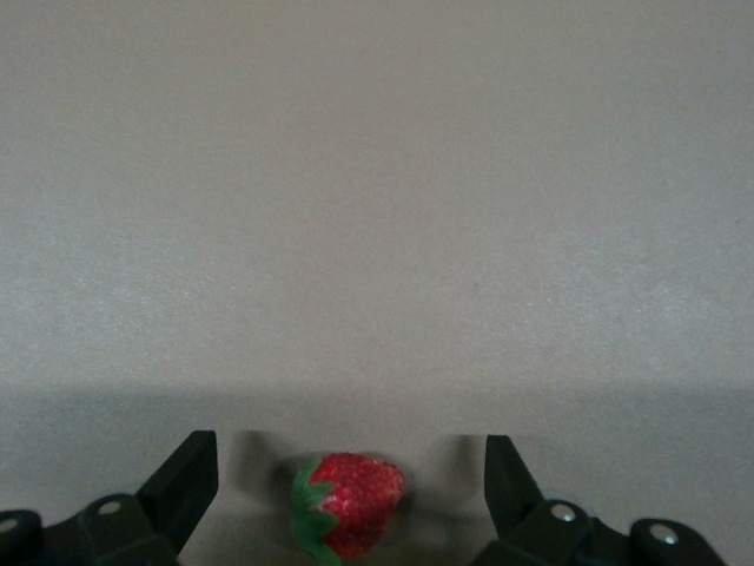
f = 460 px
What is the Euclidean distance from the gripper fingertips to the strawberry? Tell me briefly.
Straight-line range from the fingertips to the strawberry: 28 mm.
